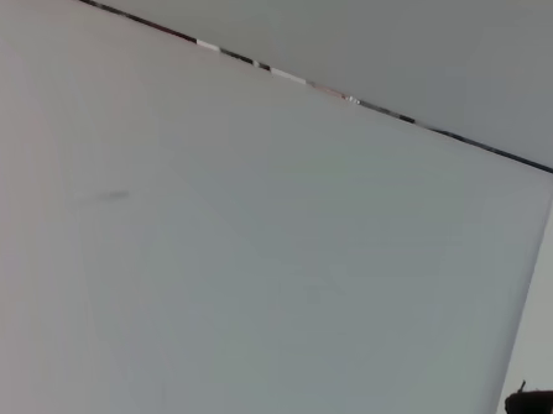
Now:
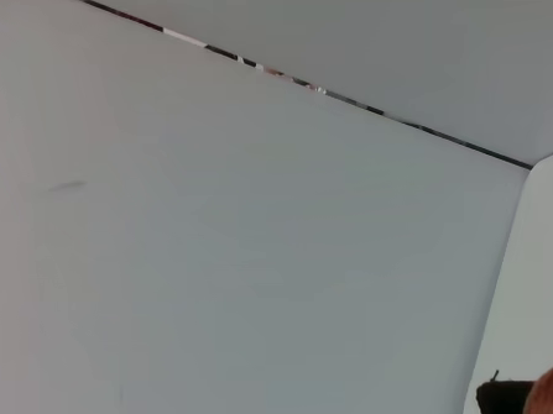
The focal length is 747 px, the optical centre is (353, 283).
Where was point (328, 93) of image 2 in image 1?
[361, 102]
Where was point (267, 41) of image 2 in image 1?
[302, 55]
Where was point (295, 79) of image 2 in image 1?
[328, 89]
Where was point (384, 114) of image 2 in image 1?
[415, 122]
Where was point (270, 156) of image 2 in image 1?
[305, 166]
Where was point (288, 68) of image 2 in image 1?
[320, 78]
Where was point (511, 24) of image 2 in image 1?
[541, 37]
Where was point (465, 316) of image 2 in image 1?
[497, 321]
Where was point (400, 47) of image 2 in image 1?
[431, 60]
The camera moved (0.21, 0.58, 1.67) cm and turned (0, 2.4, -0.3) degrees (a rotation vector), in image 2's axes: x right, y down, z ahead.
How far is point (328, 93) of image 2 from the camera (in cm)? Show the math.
Match in image 1: (361, 102)
Lens distortion: small
With the camera's turn undone = (361, 102) rotated by (0, -2.4, 0.3) degrees = (331, 102)
Shift in y = 102 - 93 = 9 px, too small to triangulate
Depth ≈ 73.1 cm
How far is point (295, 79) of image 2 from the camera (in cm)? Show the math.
Match in image 1: (328, 89)
Lens distortion: small
With the camera's turn undone = (328, 89) rotated by (0, -2.4, 0.3) degrees = (298, 88)
Shift in y = 88 - 79 = 9 px, too small to triangulate
Depth ≈ 72.2 cm
